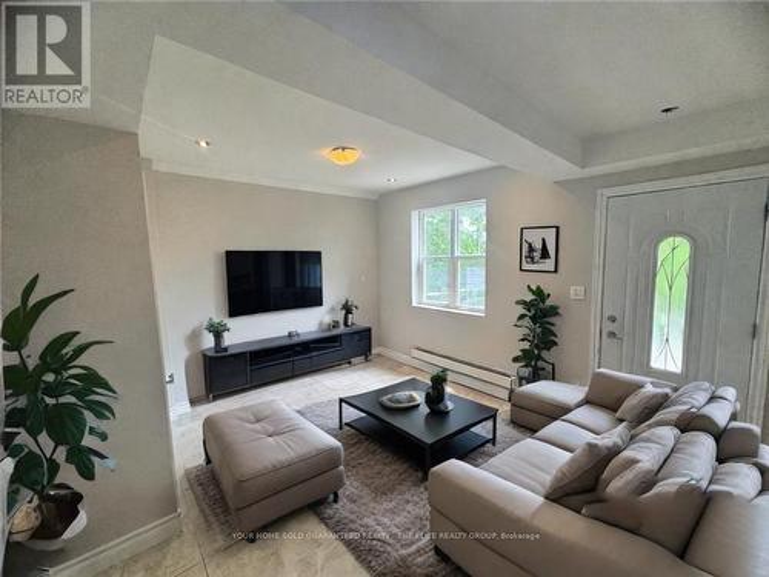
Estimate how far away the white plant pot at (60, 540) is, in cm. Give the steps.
Edge pixels: (27, 547), (85, 509)
Real size ≈ 27.9 cm
Apparent size = sqrt((85 - 27)^2 + (547 - 509)^2) = 69 px
Focal length ≈ 340 px
Depth = focal length * real size / apparent size = 340 * 27.9 / 69 = 137.5 cm
